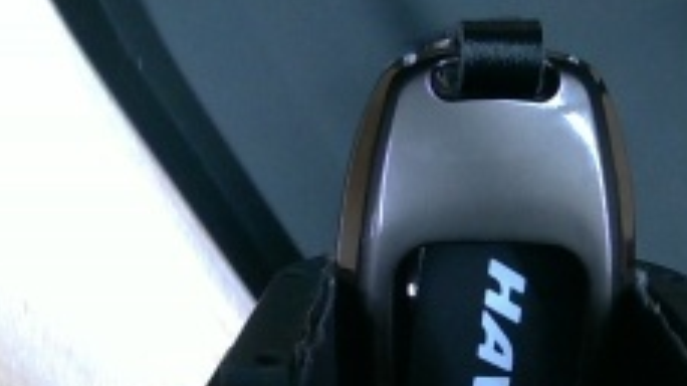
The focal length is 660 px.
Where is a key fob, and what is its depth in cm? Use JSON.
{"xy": [483, 248], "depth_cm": 8.3}
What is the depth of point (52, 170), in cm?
17.1
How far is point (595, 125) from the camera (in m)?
0.083
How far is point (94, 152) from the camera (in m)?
0.171
